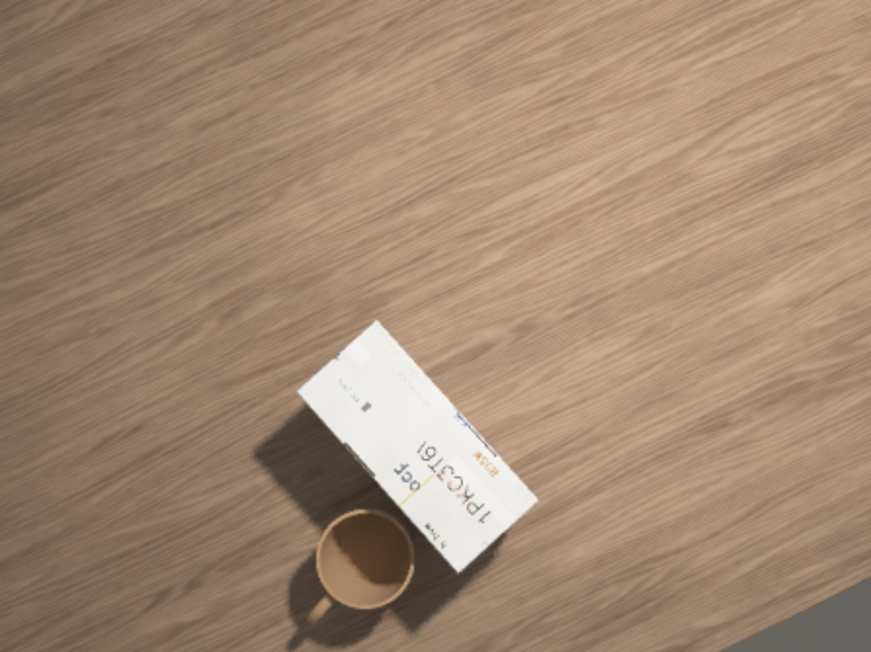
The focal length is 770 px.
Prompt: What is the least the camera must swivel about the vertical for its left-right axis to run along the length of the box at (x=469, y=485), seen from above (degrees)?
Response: 48

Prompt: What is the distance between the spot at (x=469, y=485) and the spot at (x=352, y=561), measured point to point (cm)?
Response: 17.2

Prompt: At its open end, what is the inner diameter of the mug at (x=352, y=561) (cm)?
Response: 7.7

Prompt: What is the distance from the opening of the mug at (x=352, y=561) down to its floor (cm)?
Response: 7.0

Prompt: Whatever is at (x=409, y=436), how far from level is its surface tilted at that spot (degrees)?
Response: 0

